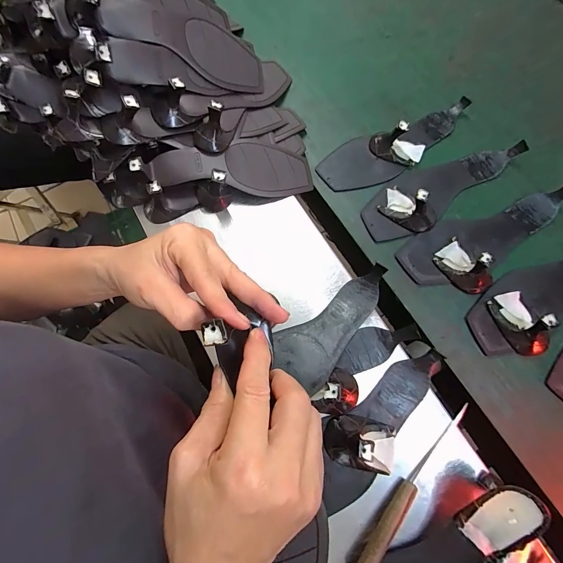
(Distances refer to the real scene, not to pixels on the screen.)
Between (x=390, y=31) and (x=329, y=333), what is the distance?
53.3 cm

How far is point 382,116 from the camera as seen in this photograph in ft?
1.562

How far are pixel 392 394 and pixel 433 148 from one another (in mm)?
350

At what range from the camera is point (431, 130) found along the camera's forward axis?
1.543ft

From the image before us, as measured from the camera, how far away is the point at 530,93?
48.5 centimetres

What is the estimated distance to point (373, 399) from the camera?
347 millimetres

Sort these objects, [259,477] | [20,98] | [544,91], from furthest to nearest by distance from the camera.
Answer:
[544,91] > [20,98] > [259,477]

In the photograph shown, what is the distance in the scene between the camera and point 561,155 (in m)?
0.443

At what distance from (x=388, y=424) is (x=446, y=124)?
42.7 centimetres

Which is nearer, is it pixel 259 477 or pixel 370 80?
pixel 259 477

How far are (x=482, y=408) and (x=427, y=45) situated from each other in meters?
0.560

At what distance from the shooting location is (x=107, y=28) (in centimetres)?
35.8

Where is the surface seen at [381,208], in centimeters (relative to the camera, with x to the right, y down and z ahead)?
(13.6, -10.0, 43.1)

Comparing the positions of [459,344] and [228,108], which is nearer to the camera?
[459,344]

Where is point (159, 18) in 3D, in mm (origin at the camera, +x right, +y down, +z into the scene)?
(-148, -319, 372)

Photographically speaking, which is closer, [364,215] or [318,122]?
[364,215]

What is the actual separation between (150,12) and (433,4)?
49.5cm

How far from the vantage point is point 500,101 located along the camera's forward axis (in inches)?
19.05

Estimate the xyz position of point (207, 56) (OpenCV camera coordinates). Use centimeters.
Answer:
(-9.9, -30.0, 41.1)

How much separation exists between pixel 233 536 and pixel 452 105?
1.896 feet

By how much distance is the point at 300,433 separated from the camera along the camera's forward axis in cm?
18.0

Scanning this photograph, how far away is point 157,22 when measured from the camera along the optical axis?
1.222 ft

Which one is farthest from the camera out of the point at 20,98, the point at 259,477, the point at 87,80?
the point at 20,98
